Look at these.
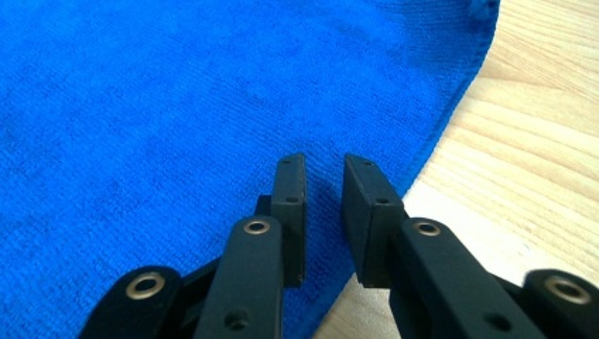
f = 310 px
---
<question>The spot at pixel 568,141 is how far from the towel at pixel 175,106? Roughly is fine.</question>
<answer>The segment joining the towel at pixel 175,106 and the spot at pixel 568,141 has a length of 0.17 metres.</answer>
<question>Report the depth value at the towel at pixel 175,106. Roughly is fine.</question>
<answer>From the look of it, the towel at pixel 175,106 is 0.14 metres from the camera.</answer>
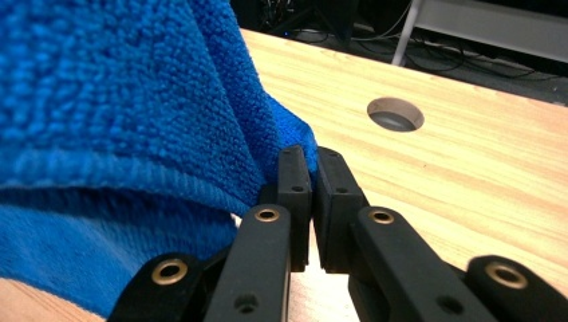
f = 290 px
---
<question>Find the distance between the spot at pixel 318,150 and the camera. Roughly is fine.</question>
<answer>The z-distance from the camera to the spot at pixel 318,150 is 0.12 metres.</answer>
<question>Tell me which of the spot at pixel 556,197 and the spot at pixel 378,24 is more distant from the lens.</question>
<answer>Ranking the spot at pixel 556,197 and the spot at pixel 378,24 by depth, the farther comes out as the spot at pixel 378,24.</answer>
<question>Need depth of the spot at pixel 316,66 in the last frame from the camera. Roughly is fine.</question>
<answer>The range from the camera to the spot at pixel 316,66 in the last frame is 0.31 metres.</answer>
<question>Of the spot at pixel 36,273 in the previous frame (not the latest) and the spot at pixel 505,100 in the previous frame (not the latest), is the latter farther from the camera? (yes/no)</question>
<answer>yes</answer>
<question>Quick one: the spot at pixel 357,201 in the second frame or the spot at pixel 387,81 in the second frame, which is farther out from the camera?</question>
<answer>Comparing the spot at pixel 387,81 in the second frame with the spot at pixel 357,201 in the second frame, the object at greater depth is the spot at pixel 387,81 in the second frame.</answer>
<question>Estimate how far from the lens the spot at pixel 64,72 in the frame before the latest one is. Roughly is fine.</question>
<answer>The camera sees the spot at pixel 64,72 in the frame before the latest one at a depth of 0.15 metres.</answer>
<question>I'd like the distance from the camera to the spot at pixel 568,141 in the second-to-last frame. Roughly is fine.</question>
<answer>The estimated depth of the spot at pixel 568,141 in the second-to-last frame from the camera is 0.13 metres.</answer>
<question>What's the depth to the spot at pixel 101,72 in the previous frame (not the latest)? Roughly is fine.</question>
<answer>The spot at pixel 101,72 in the previous frame (not the latest) lies at roughly 0.15 metres from the camera.</answer>
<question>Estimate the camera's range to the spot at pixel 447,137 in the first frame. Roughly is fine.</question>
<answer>The camera is separated from the spot at pixel 447,137 in the first frame by 0.13 metres.</answer>
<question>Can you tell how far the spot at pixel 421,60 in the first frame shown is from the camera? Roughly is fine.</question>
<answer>The spot at pixel 421,60 in the first frame shown sits 0.15 metres from the camera.</answer>
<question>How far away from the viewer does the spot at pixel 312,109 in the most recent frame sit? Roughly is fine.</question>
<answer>The range from the camera to the spot at pixel 312,109 in the most recent frame is 0.26 metres.</answer>
